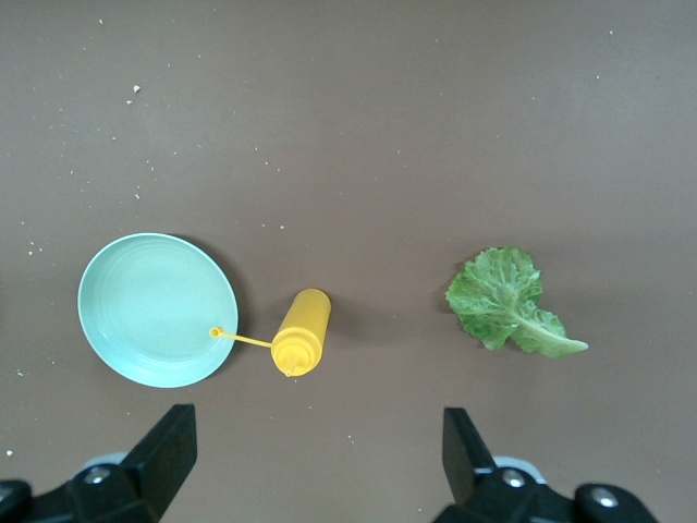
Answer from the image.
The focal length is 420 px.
**Question:** Given the mint-green plate at (154, 294), is the green lettuce leaf at (494, 293) left or right of it in the image? Format: JSON
**Answer:** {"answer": "right"}

**Question:** Would the fingertips undershoot the level of the green lettuce leaf at (494, 293) were the gripper moved 20 centimeters forward along its axis? Format: JSON
**Answer:** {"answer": true}

